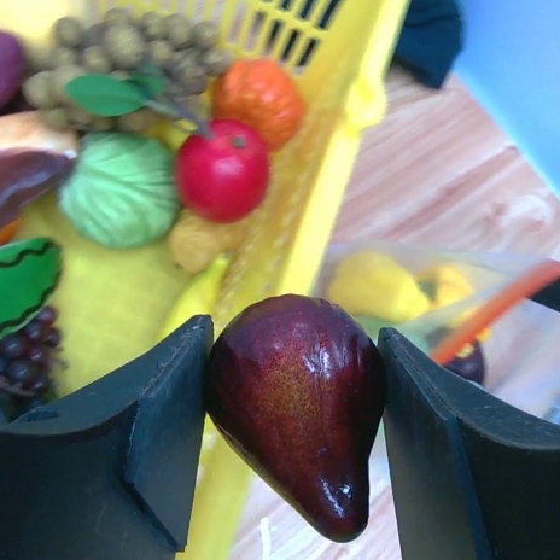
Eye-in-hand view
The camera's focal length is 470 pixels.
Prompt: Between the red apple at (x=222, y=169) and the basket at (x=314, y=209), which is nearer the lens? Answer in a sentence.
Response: It looks like the basket is nearer.

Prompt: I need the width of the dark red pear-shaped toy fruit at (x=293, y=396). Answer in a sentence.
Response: I'd say 5.1 centimeters.

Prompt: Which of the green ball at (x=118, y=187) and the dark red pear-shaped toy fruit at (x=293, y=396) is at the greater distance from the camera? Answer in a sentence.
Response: The more distant is the green ball.

